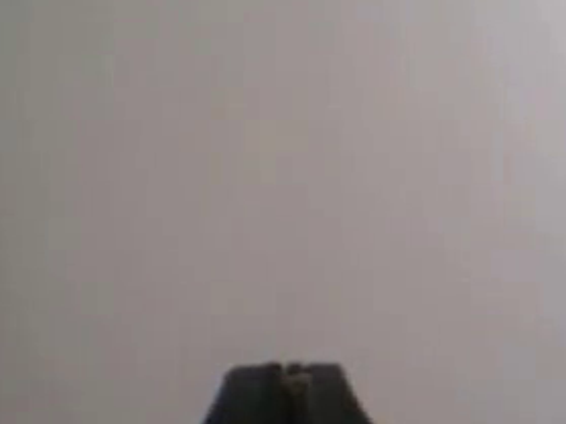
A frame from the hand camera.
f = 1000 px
Where along the depth axis is the surface at 214,197, counting from the camera, in centimetres? No need to be exact. Just the number.
Answer:
56
Please report the distance between the lens and the surface at 177,21. In centimetres, please. No need to be exact. Just the number.
Answer:
53
At what distance from the camera does the surface at 63,380 appear, in centimetres? No need to be exact. Just the number.
Answer:
56
Need depth of the surface at 325,317 from the camera. In centimetres, please. No need to be exact. Just the number.
Answer:
59
What depth does the camera see the surface at 11,185 at, in centimetres? No need to be exact. Just the number.
Answer:
53
How far from the camera would you say the surface at 392,335 is, in centimetres? No need to be exact. Just the number.
Answer:
61
What's the distance from my viewpoint to the surface at 130,126, in centimetres? No need to be exact. Just the number.
Answer:
54
